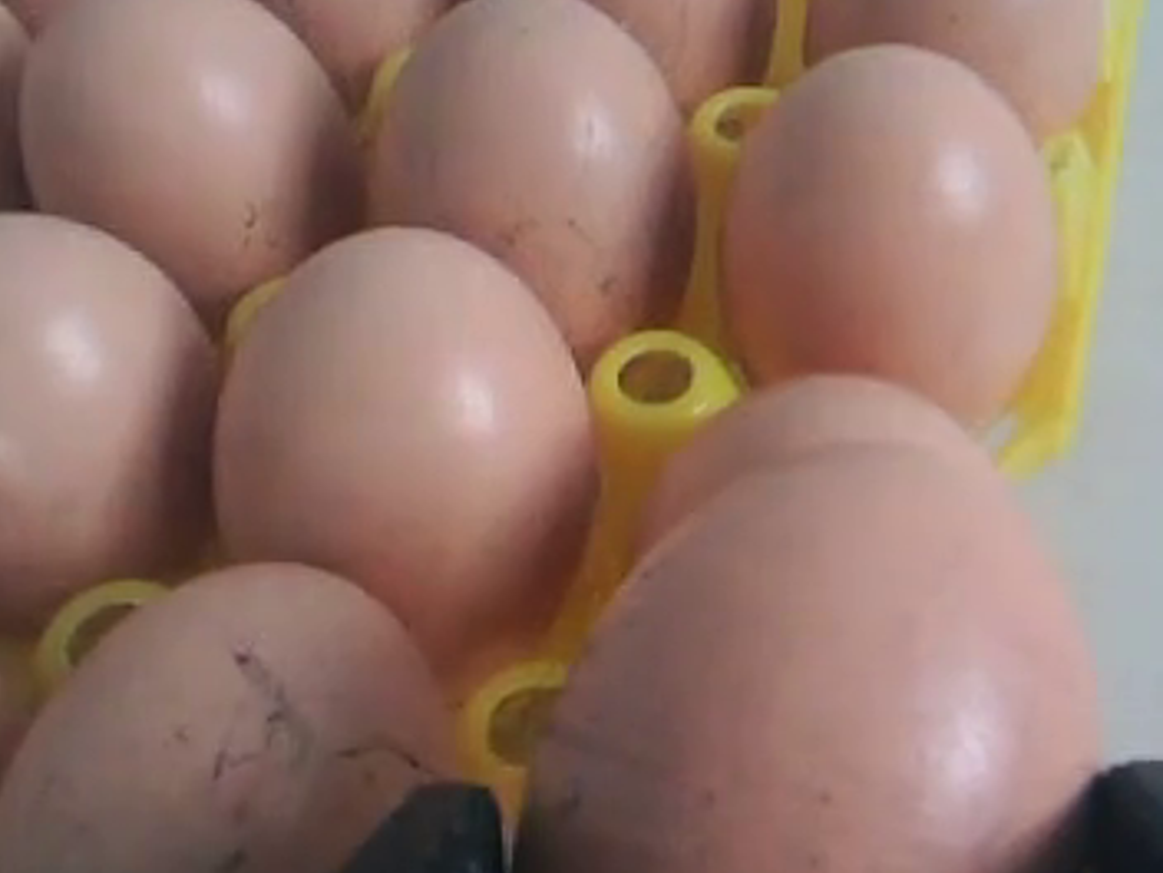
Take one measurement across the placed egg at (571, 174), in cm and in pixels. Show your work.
Actual span ≈ 4.1 cm
Opposite edges: (410, 62), (690, 257)
Span in pixels = √((690 − 410)² + (257 − 62)²) = 341 px
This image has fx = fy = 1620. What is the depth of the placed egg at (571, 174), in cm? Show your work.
Depth = focal length × actual span / span in pixels = 1620 × 4.1 / 341 = 19.5 cm
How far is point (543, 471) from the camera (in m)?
0.174
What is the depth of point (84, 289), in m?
0.179
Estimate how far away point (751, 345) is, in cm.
19.9
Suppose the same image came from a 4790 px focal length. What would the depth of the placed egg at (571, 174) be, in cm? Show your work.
Depth = focal length × actual span / span in pixels = 4790 × 4.1 / 341 = 57.6 cm
